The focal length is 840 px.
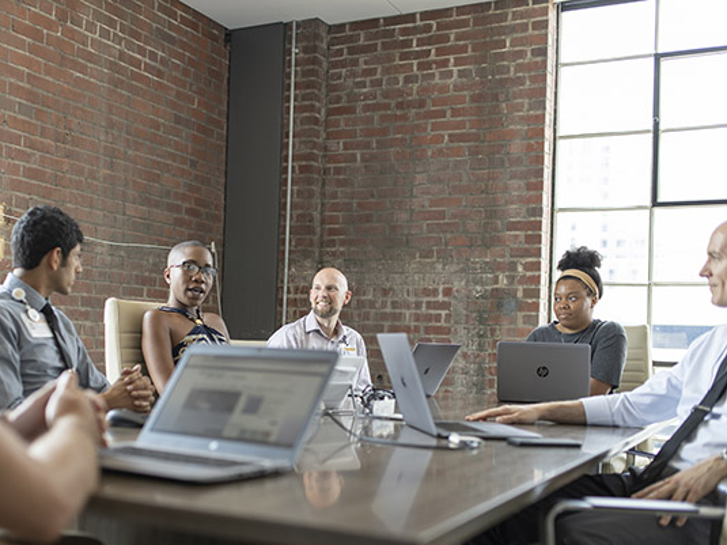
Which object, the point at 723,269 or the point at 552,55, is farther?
the point at 552,55

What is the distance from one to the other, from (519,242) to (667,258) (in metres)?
0.90

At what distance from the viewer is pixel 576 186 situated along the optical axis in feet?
17.7

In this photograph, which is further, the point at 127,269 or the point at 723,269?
the point at 127,269

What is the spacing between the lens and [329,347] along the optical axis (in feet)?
13.9

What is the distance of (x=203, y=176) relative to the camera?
227 inches

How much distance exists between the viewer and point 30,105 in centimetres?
447

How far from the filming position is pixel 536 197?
17.3 ft

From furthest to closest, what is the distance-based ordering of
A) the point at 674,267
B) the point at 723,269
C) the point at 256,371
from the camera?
the point at 674,267
the point at 723,269
the point at 256,371

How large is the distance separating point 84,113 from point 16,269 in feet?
7.77

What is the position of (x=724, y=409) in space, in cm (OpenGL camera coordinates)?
(99, -37, -228)

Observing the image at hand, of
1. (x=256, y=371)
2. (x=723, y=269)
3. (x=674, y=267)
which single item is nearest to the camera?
(x=256, y=371)

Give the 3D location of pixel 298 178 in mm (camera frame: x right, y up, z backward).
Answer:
(-454, 653, -5833)

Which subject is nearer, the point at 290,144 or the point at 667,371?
the point at 667,371

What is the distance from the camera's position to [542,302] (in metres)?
5.24

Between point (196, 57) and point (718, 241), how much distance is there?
4156 mm

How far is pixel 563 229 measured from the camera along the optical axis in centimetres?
540

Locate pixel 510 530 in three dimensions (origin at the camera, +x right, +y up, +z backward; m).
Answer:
(0.43, -0.76, -2.45)

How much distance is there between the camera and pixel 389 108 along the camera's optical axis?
5753mm

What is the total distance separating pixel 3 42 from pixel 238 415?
3.48 metres

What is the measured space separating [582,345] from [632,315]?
6.87ft

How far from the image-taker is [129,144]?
203 inches

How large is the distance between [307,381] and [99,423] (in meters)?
0.41
